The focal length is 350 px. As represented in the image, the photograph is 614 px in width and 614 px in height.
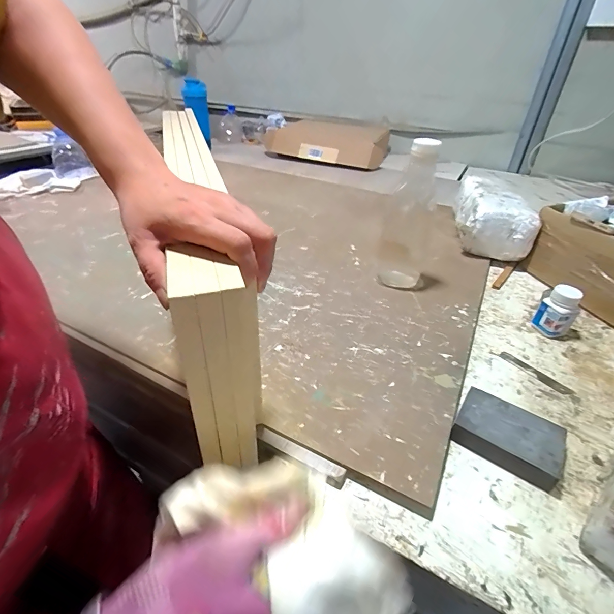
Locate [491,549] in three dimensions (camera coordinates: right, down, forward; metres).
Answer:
(0.155, 0.204, 0.298)

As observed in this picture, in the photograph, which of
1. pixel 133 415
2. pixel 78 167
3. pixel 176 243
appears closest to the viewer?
pixel 176 243

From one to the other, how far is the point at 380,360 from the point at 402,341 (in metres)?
0.06

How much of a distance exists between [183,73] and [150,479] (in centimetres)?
212.4

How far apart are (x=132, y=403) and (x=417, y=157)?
53.7 centimetres

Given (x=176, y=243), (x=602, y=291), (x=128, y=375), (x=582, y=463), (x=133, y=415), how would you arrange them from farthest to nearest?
(x=602, y=291) > (x=133, y=415) > (x=128, y=375) > (x=582, y=463) > (x=176, y=243)

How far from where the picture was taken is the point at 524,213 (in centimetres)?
67.0

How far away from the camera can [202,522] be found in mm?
204

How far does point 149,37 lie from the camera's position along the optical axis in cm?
193.4

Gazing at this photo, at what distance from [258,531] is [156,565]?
55 millimetres

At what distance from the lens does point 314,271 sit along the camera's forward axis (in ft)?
2.14

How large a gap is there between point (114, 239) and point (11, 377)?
64.2cm

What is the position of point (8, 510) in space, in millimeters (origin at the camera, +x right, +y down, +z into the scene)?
(-146, 100, 174)

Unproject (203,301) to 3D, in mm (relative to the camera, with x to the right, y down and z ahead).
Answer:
(-62, -3, 212)

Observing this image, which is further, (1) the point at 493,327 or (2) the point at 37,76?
(1) the point at 493,327

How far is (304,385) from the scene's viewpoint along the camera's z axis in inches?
16.59

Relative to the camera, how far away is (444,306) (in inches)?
22.61

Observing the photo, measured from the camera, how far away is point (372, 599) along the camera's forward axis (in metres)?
0.20

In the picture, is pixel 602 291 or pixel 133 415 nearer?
pixel 133 415

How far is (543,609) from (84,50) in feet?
1.88

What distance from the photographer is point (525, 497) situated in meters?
0.34

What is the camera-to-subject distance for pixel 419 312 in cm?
56.0

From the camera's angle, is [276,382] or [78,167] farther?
[78,167]
